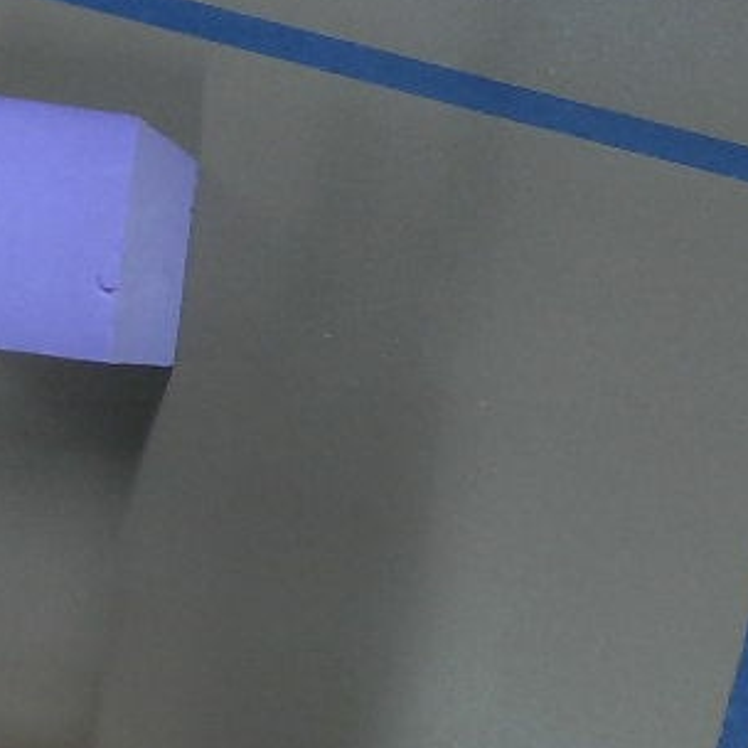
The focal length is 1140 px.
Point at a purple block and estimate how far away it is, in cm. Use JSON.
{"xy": [30, 227], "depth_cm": 27.4}
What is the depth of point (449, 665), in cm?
33.6
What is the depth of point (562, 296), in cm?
33.7
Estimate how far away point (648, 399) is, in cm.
33.7
